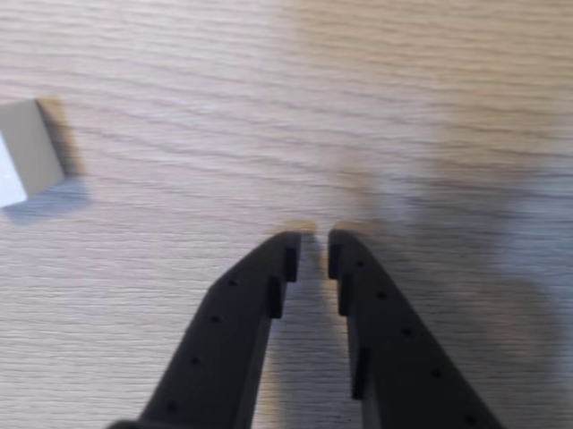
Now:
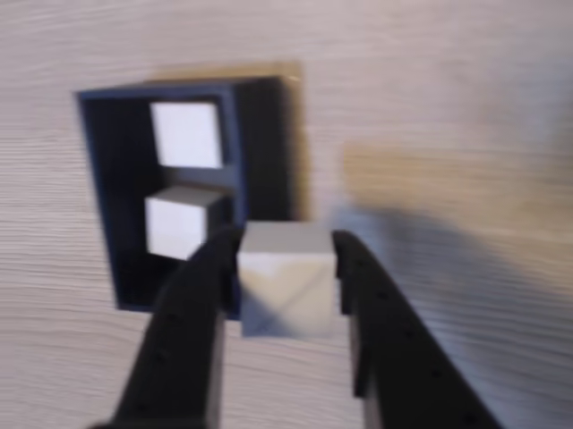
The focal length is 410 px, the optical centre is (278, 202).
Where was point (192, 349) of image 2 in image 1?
on the gripper
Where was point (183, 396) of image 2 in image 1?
on the gripper
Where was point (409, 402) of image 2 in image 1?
on the gripper
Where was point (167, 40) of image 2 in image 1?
out of view
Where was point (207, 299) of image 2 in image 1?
on the gripper
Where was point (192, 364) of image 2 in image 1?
on the gripper
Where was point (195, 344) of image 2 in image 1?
on the gripper
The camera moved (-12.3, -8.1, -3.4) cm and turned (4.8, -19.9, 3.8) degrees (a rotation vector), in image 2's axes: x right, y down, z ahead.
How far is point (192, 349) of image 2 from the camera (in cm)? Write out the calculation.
In image 1: it moves with the camera, so can't triangulate
Estimated depth ≈ 8.0 cm
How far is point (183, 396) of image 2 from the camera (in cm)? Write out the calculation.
In image 1: it moves with the camera, so can't triangulate
Estimated depth ≈ 6.8 cm
